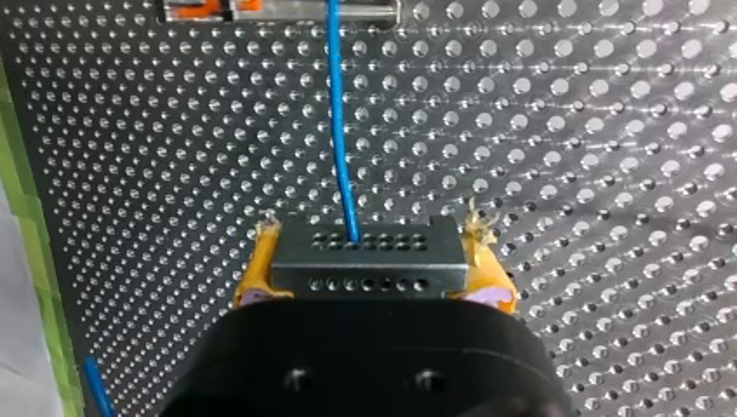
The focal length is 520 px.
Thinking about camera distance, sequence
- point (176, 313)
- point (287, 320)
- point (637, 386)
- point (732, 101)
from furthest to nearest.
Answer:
1. point (176, 313)
2. point (637, 386)
3. point (732, 101)
4. point (287, 320)

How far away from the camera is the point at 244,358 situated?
0.074 meters

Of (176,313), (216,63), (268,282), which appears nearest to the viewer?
(268,282)

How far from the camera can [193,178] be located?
0.419m

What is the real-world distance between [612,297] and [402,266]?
0.248 metres

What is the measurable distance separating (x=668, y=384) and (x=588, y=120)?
16.9 cm

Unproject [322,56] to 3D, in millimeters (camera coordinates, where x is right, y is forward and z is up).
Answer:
(-29, 337, 102)

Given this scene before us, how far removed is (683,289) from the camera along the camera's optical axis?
29.4cm

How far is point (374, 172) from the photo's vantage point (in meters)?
0.351

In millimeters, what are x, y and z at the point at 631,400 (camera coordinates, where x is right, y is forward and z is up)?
(167, 329, -117)

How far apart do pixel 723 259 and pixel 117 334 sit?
52.4cm

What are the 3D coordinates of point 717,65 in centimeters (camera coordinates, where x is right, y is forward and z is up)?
(17.0, 25.3, 7.3)

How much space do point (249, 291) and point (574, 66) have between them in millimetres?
234

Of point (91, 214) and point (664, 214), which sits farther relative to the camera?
point (91, 214)

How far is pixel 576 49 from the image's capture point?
276 millimetres

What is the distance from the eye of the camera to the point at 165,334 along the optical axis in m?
0.504

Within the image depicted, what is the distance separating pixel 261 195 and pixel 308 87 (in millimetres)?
95

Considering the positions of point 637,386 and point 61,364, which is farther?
point 61,364

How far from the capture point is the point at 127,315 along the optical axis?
517 mm

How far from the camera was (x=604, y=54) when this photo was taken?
0.890 feet

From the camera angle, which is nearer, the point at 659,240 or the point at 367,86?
the point at 659,240

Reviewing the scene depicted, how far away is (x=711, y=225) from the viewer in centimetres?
27.7

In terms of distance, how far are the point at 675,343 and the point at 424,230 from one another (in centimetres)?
25.7
